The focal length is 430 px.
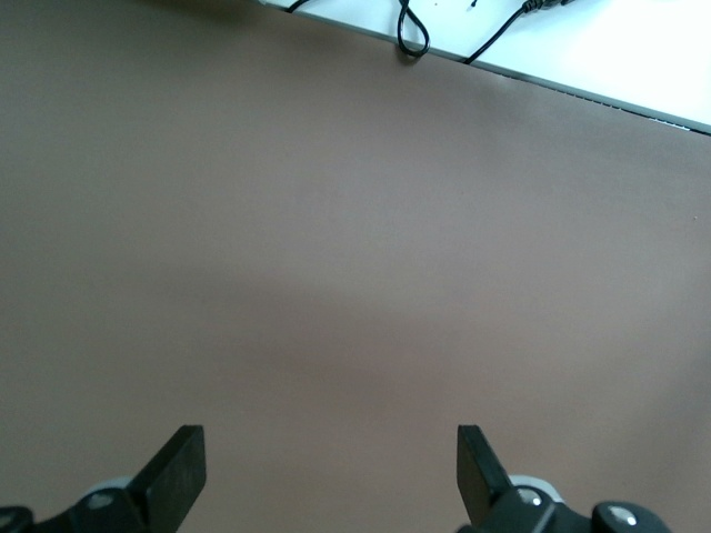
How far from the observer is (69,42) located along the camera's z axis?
20.99 inches

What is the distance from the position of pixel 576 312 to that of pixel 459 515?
1.008 ft

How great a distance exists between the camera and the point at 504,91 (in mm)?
553

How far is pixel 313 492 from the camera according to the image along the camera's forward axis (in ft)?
1.83

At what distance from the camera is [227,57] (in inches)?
21.26

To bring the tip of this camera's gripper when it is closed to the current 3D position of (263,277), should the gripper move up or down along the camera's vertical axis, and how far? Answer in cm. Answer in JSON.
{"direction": "up", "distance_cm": 5.5}

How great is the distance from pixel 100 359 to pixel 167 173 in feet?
0.82

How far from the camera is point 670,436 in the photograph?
0.57 metres

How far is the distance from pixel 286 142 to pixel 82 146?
25.5 centimetres

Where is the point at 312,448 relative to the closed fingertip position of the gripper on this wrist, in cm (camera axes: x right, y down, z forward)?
(-5.0, 16.7, 39.2)

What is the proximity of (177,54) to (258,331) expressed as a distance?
364mm

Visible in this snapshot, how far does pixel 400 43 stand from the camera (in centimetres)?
55.5

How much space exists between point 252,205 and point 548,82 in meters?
0.42

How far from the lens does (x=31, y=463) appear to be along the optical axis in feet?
1.80

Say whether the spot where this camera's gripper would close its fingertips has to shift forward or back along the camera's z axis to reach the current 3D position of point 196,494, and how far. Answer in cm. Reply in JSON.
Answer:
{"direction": "back", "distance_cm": 2.3}

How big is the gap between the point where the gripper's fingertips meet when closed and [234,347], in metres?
0.41

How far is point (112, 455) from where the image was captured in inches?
21.65

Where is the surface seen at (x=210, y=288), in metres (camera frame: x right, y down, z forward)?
(-0.188, 0.021, 0.545)

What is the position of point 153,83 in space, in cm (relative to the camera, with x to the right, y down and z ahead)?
(-25.8, -23.6, 53.7)

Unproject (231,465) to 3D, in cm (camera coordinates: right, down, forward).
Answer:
(-16.5, 25.2, 55.4)

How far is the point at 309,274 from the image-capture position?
0.55 metres

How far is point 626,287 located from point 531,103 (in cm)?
26.9

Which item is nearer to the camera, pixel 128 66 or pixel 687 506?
pixel 128 66
